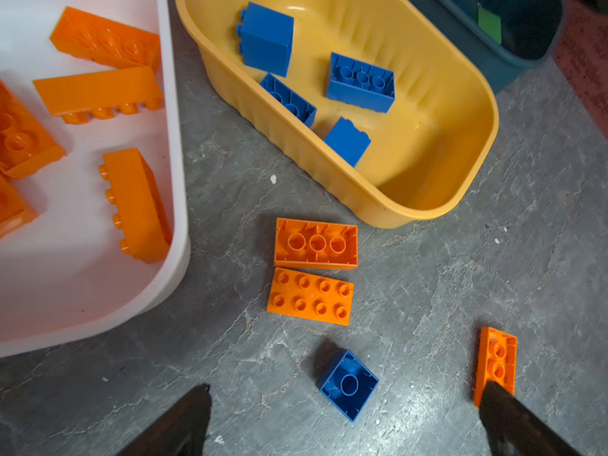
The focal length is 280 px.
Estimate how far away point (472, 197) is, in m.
0.295
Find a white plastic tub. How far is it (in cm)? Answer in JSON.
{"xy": [48, 287], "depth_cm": 17.3}
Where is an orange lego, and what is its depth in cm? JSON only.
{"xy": [306, 295], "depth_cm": 21.1}
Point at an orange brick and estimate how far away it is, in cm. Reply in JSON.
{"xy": [86, 36], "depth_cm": 20.7}
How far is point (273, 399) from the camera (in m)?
0.197
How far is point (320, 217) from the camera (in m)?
0.240
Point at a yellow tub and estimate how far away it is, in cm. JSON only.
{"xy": [409, 180], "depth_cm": 27.2}
